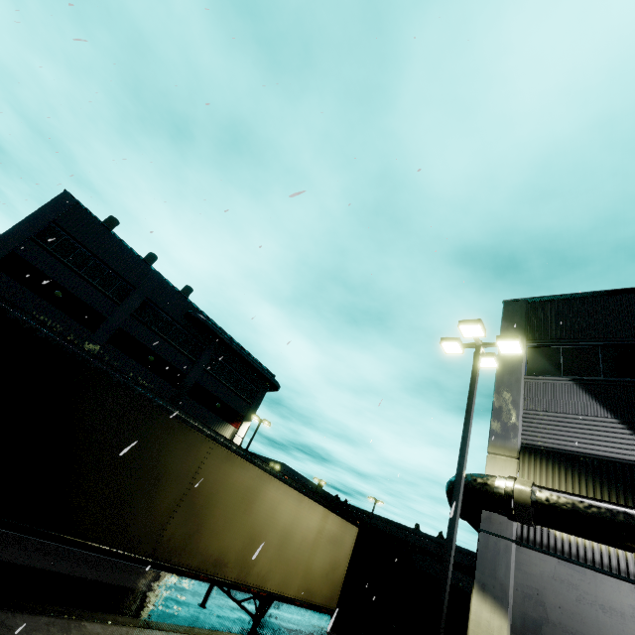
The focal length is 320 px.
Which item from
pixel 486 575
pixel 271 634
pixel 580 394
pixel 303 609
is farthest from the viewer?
pixel 303 609

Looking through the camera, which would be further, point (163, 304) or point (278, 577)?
point (163, 304)

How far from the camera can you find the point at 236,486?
8.25 metres

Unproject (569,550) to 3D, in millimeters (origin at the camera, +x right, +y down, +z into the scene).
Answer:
(7117, 6584, 8984)

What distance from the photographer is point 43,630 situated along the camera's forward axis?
497 centimetres

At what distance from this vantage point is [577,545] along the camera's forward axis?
8.95m

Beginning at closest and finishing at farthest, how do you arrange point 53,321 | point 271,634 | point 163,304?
point 271,634, point 53,321, point 163,304

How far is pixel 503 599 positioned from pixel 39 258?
1187 inches

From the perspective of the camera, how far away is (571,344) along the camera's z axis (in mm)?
12617

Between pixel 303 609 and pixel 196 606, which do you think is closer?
pixel 196 606

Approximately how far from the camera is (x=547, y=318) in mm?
13836

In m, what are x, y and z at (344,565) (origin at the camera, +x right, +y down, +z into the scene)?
(0.97, 8.77, 11.24)

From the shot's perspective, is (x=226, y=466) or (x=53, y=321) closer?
(x=226, y=466)

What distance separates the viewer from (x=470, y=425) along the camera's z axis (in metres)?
9.16

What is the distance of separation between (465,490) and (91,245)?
93.1 feet

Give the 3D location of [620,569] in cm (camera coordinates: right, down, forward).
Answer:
(789, 655, 827)

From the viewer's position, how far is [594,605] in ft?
26.6

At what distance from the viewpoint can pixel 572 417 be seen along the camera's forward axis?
11.0 meters

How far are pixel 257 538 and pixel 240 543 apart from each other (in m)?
0.55

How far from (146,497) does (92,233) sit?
2462cm

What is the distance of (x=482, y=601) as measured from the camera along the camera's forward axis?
9.11 meters

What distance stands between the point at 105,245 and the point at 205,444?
2386cm

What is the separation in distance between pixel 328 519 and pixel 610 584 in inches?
300
